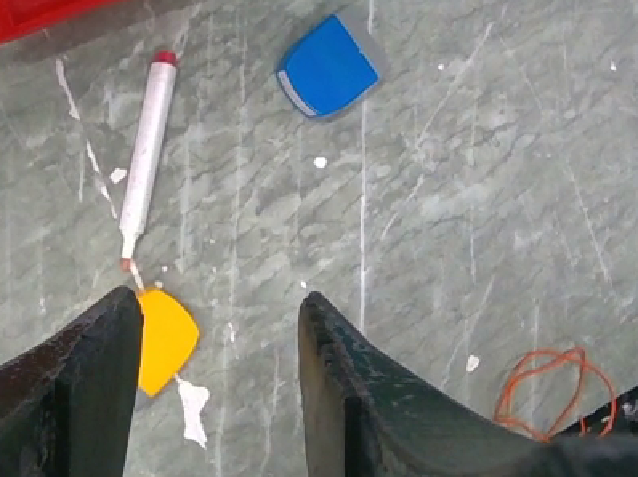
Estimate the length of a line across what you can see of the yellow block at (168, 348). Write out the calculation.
Real size ≈ 4.4 cm
Edge pixels: (168, 293), (168, 381)
Apparent size = 381 - 293 = 88 px
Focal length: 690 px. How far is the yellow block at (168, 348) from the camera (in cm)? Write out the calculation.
Distance from the camera = focal length * real size / apparent size = 690 * 4.4 / 88 = 34.5 cm
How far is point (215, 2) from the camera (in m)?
0.366
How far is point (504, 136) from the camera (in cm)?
42.9
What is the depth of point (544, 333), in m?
0.445
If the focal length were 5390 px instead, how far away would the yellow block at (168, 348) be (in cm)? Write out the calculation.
Distance from the camera = focal length * real size / apparent size = 5390 * 4.4 / 88 = 269.5 cm
